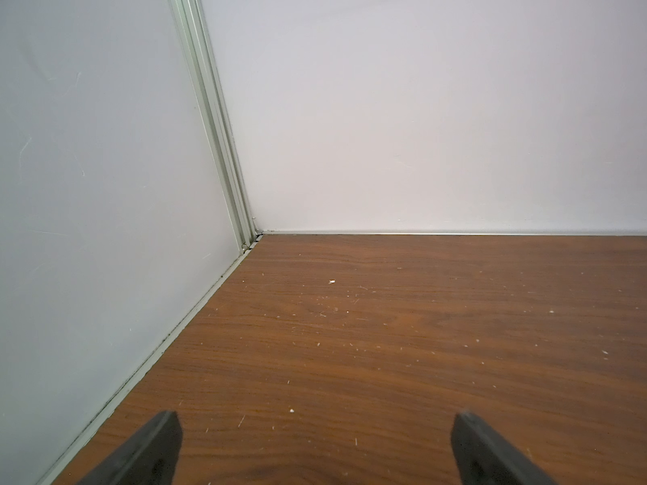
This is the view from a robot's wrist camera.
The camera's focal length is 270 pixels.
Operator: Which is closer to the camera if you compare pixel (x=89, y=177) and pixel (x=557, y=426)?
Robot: pixel (x=557, y=426)
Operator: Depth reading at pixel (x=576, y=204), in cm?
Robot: 40.5cm
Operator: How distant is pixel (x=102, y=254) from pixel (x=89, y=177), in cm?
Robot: 7.3cm
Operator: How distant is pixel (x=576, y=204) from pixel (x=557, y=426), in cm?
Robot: 33.9cm
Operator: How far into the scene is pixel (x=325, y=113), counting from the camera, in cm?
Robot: 43.0cm
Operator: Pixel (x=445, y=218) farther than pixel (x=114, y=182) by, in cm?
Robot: 15.6cm
